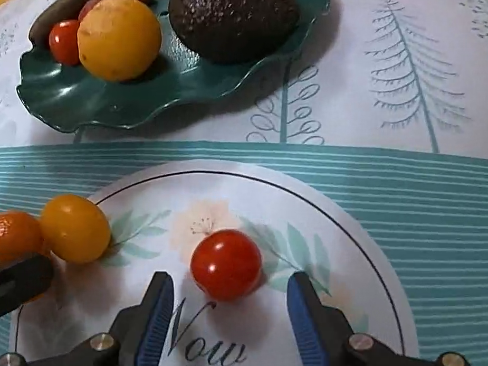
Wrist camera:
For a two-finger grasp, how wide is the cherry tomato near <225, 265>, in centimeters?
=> around 3 centimeters
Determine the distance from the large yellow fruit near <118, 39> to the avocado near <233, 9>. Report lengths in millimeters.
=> around 66 millimeters
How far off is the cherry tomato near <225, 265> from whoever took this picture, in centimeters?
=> around 11 centimeters
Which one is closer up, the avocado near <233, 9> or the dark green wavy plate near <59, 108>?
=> the avocado
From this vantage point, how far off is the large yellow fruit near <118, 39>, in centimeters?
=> around 16 centimeters
